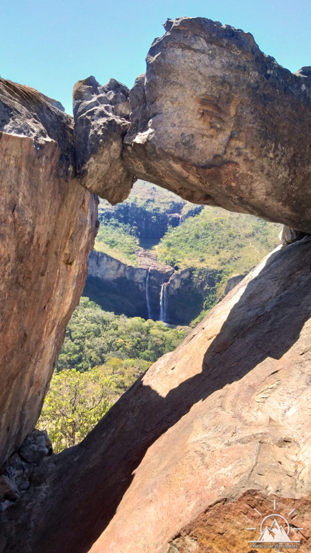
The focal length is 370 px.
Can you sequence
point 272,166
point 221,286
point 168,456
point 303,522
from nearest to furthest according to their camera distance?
point 303,522, point 168,456, point 272,166, point 221,286

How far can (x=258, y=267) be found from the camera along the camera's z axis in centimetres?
1223

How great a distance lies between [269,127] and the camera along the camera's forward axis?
7.95 meters

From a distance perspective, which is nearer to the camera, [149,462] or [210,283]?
[149,462]

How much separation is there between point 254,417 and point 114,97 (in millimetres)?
7911

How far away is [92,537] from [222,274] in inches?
2649

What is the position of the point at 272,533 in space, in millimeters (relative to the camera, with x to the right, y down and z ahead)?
(1366, 3004, 4278)

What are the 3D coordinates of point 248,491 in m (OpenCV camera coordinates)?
(1.13, 2.62, 4.47)

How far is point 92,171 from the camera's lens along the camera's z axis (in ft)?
28.1

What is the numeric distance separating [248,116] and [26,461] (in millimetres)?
10509

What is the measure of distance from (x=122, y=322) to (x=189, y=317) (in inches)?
691

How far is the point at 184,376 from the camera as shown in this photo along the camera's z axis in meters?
9.81

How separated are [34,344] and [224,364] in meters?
4.74

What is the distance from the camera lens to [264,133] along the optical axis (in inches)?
312

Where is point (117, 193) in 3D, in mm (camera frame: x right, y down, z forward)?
(-1011, -2173, 9643)

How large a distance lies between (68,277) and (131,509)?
21.5 ft

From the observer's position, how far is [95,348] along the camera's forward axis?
162ft

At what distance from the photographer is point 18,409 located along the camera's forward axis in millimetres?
9695

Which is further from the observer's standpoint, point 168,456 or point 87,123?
point 87,123

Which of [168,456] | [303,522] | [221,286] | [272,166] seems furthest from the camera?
[221,286]

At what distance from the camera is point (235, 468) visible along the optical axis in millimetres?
4848

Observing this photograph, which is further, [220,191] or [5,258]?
[220,191]

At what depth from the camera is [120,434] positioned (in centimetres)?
896
